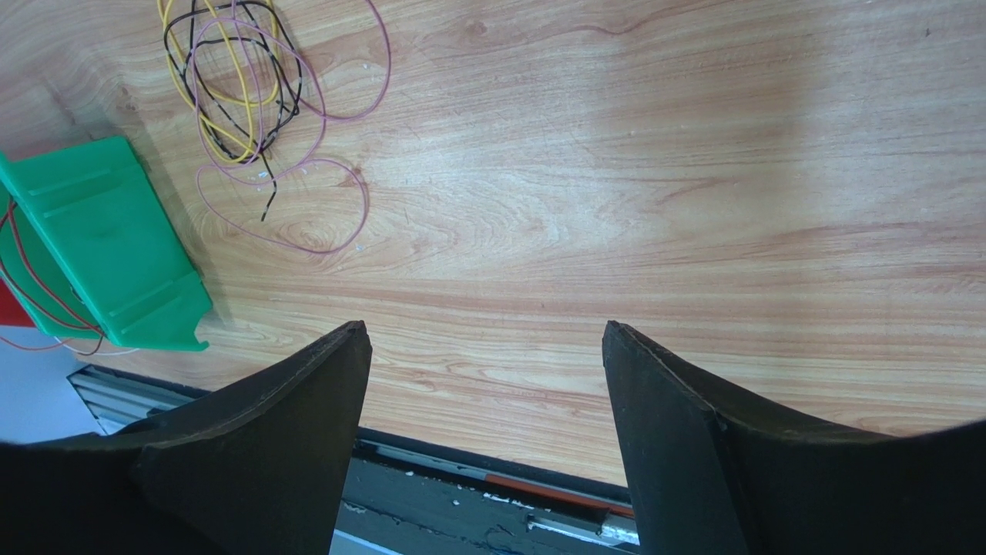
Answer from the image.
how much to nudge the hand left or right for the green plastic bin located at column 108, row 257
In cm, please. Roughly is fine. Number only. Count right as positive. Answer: -27
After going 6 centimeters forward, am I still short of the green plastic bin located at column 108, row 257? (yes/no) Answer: Yes.
